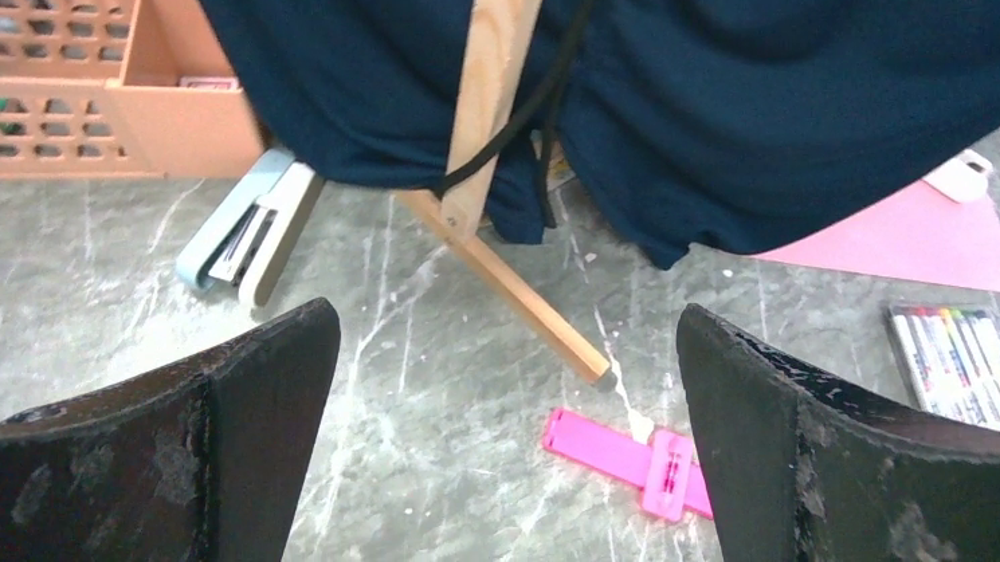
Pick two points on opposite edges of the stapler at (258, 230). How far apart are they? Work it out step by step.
Real size: about 9.0 cm
Endpoints: (221, 281), (307, 166)
Apparent size = sqrt((307 - 221)^2 + (281 - 166)^2) = 144 px
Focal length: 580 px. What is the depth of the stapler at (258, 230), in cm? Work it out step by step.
Depth = focal length * real size / apparent size = 580 * 9.0 / 144 = 36.2 cm
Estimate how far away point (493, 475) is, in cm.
34.5
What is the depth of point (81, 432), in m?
0.065
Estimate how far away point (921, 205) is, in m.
0.538
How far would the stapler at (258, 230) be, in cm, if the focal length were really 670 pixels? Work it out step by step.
Depth = focal length * real size / apparent size = 670 * 9.0 / 144 = 41.9 cm
